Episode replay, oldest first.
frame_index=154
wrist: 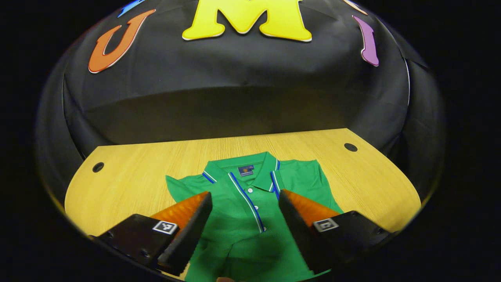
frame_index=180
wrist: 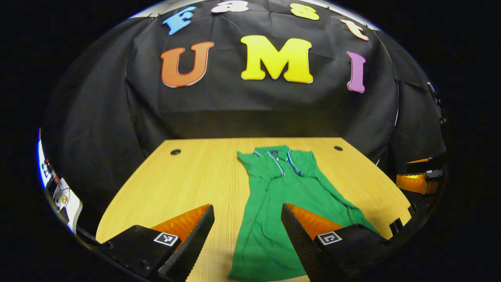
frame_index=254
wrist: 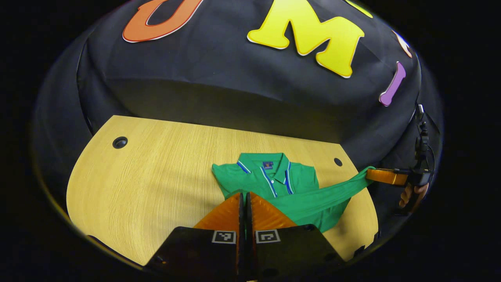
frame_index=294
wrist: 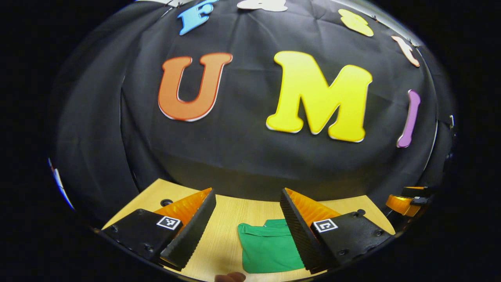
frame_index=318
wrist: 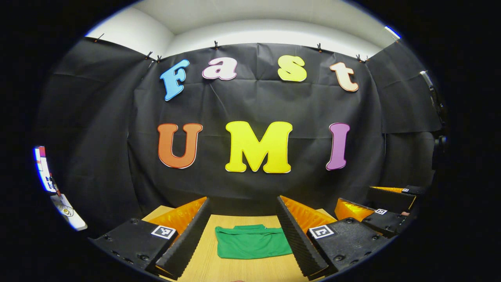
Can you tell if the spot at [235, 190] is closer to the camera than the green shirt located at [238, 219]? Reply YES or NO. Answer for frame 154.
NO
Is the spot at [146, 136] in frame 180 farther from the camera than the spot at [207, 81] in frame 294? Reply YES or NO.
YES
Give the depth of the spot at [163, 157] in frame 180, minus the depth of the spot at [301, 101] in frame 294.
0.170 m
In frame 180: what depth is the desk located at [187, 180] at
0.361 m
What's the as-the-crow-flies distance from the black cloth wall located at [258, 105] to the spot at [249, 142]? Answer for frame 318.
0.222 m
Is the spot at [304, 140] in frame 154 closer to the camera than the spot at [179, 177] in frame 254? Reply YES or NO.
NO
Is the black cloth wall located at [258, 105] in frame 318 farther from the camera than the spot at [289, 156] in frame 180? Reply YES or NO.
YES
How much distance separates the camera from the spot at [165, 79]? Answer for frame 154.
0.204 m
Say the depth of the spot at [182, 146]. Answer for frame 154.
0.319 m
